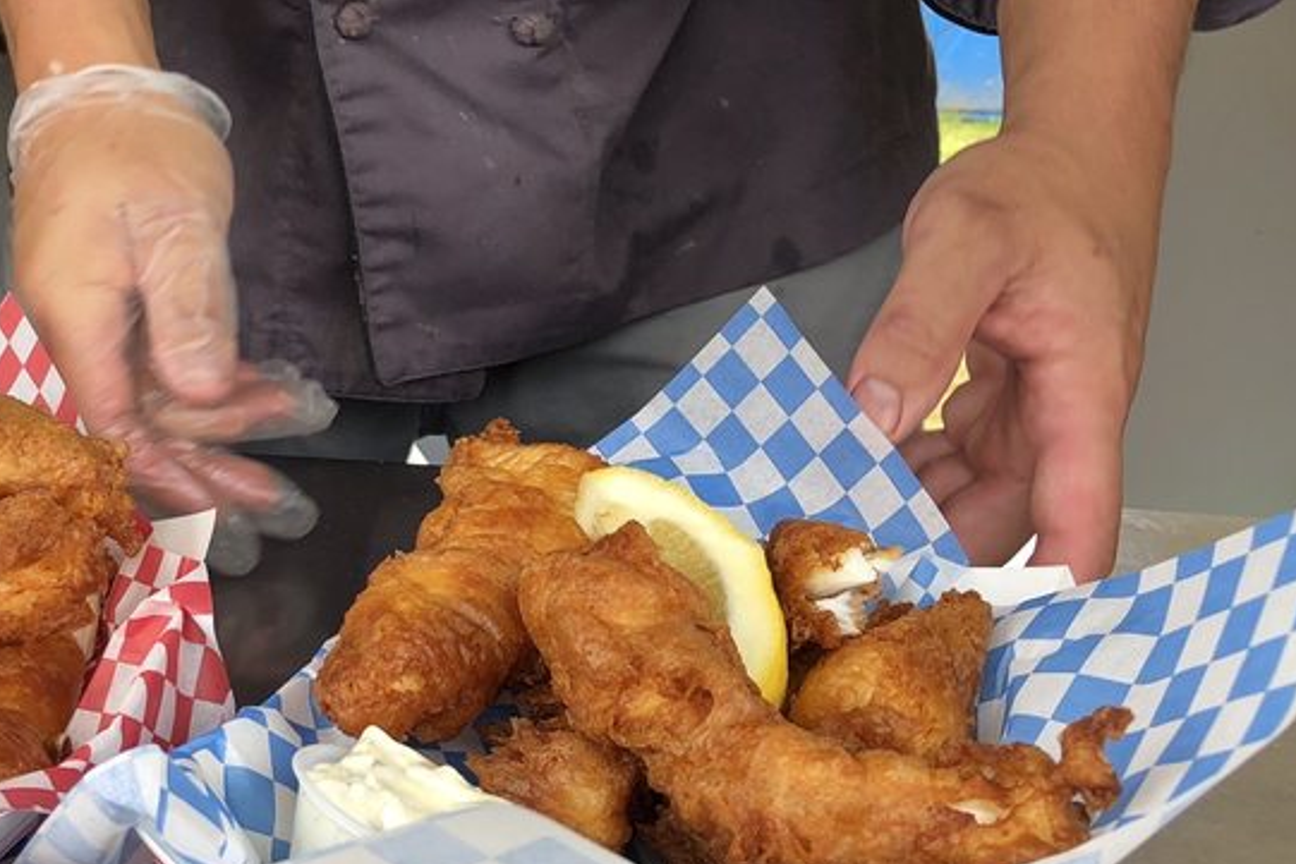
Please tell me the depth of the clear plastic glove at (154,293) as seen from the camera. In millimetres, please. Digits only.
852
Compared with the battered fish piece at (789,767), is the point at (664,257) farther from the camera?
yes
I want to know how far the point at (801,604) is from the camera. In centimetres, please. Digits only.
72.1
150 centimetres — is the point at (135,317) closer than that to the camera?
yes
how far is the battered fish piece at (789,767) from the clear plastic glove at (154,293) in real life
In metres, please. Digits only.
0.287
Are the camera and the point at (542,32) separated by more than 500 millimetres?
yes
